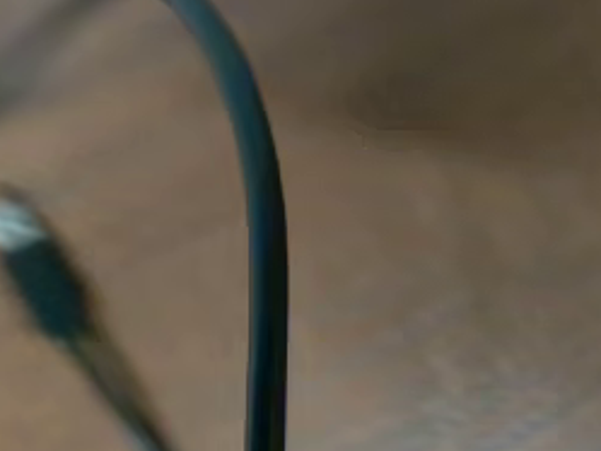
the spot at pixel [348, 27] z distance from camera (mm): 189
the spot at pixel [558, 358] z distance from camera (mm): 175
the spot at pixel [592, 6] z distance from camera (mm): 175
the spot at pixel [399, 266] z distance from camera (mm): 185
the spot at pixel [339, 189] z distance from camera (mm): 189
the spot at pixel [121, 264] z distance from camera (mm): 204
